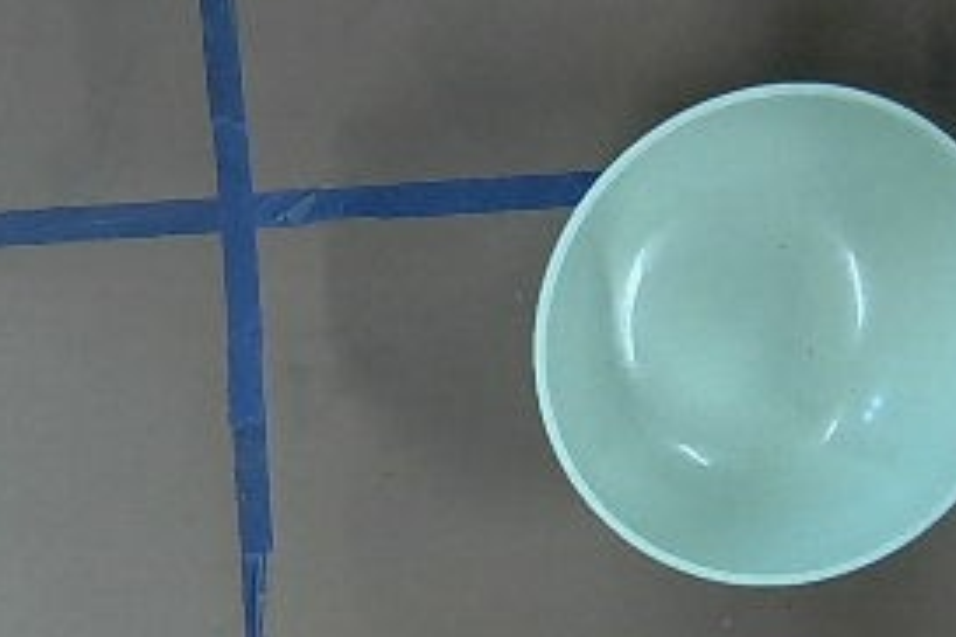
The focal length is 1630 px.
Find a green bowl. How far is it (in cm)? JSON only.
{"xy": [786, 295], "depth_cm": 48.7}
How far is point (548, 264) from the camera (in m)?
0.484
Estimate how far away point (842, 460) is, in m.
0.484
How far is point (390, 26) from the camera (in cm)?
46.7
